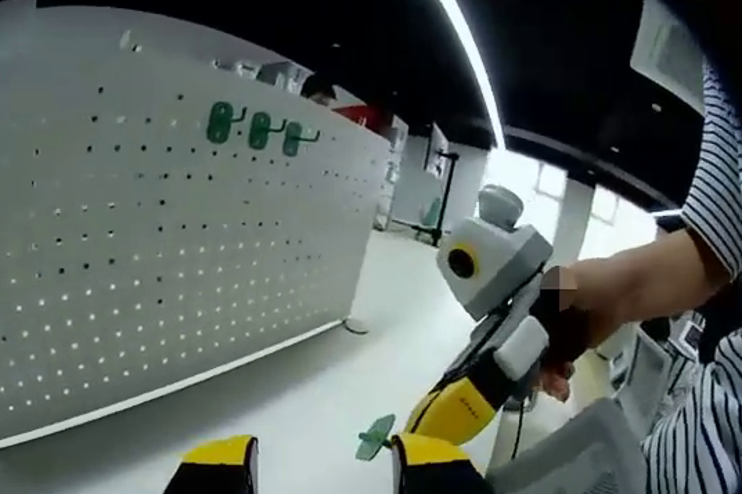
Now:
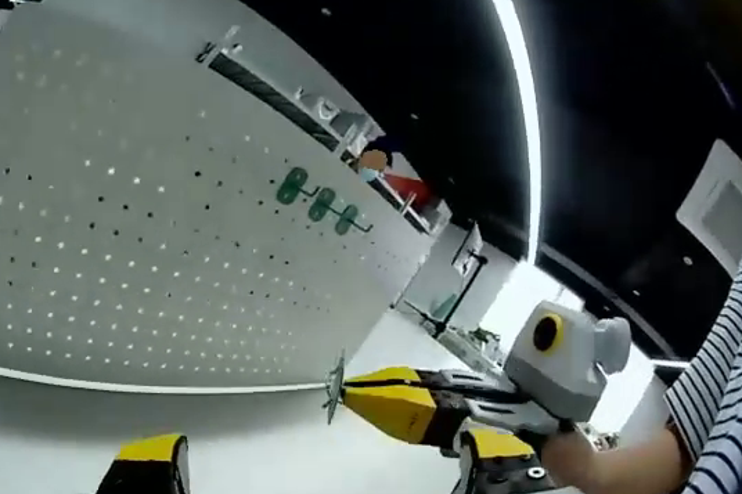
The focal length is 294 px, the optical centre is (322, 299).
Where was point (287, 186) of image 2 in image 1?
[215, 123]
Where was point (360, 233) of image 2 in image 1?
[310, 145]
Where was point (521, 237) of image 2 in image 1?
[483, 126]
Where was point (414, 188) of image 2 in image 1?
[363, 113]
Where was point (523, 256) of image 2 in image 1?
[493, 144]
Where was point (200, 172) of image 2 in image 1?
[120, 145]
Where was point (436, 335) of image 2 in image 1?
[435, 243]
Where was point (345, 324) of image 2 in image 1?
[335, 249]
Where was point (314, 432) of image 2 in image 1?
[345, 370]
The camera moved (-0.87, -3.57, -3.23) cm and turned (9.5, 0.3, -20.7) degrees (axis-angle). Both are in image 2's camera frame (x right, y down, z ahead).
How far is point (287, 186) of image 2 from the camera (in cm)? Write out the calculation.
Same point in image 1: (215, 123)
Lens distortion: too large to triangulate
Depth by eye ≈ 30.0 cm
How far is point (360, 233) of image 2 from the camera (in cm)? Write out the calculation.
Same point in image 1: (310, 145)
Lens distortion: too large to triangulate
Depth by eye ≈ 41.5 cm
